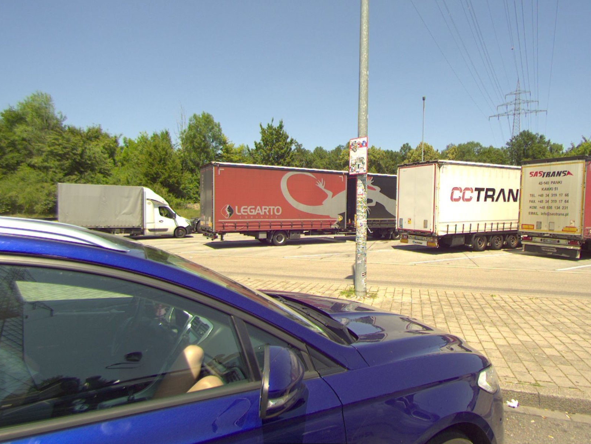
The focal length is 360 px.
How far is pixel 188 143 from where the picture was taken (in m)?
46.8

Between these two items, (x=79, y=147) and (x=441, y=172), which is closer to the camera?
(x=441, y=172)

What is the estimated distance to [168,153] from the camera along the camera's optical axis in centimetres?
3981

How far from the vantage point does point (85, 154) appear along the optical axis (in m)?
37.8

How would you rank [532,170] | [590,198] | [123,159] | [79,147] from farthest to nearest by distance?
[123,159]
[79,147]
[532,170]
[590,198]

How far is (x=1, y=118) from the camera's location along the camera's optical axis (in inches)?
2104

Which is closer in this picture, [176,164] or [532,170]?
[532,170]

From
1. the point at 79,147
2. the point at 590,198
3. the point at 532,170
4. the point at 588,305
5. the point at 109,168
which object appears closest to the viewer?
the point at 588,305

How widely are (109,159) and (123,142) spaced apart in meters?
3.90

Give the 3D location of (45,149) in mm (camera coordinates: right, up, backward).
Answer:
(-24904, 6951, -37691)

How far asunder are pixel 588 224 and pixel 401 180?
7691 mm

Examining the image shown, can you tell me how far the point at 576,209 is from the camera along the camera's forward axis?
13514 mm

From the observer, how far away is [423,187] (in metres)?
16.0

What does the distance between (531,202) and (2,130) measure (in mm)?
53576

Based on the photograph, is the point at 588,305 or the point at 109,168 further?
the point at 109,168

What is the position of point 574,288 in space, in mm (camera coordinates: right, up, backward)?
(6241, -1415, -7829)

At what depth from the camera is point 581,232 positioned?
45.8 ft

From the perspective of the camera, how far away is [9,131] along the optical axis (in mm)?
44402

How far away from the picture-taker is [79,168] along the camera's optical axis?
38.4 meters

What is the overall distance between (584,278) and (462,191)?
24.7ft

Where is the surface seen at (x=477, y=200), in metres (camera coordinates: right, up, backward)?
(8.66, 1.00, -16.89)

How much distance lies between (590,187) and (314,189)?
40.6 feet

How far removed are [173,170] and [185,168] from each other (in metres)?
8.92
